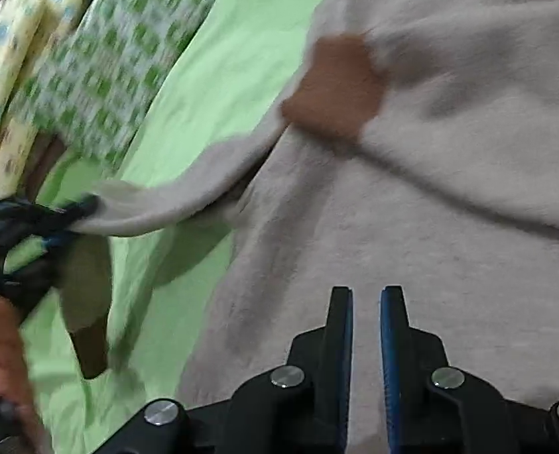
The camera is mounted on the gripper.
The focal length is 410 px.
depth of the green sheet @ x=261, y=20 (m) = 0.398
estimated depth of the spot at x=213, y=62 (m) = 0.455
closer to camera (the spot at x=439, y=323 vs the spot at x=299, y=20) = spot at x=439, y=323
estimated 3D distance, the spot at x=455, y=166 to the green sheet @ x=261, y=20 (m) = 0.309
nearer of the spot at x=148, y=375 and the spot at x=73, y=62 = spot at x=148, y=375
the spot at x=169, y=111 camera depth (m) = 0.519
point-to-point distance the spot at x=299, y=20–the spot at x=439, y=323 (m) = 0.303
